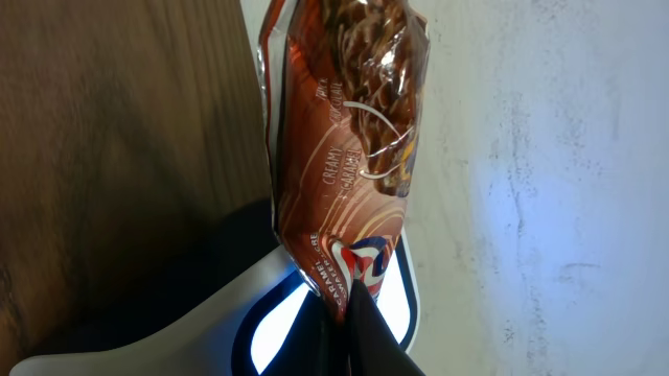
Can you measure the spot at (125, 59) to the spot at (130, 62)? Answer in centimetres. Reply in plain English. Answer: roughly 0.2 centimetres
Camera distance of the spot at (91, 179)? Answer in centimetres. Reply in plain English. Answer: Roughly 12.0 centimetres from the viewpoint.
Is the spot at (20, 148) less than 4.5 centimetres out from the lens? Answer: nope
Using depth, how far is the spot at (218, 113) from the spot at (20, 148)? Answer in centimetres. Reply in plain English. Answer: The distance is about 8.8 centimetres.
Find the distance between the spot at (243, 93) and the camera. Answer in centimetres. Reply in plain English. Answer: It's about 19.6 centimetres away.
What depth would a depth sensor at the camera report for the spot at (130, 62)? Answer in centimetres. Reply in plain English. Answer: 13.7 centimetres.
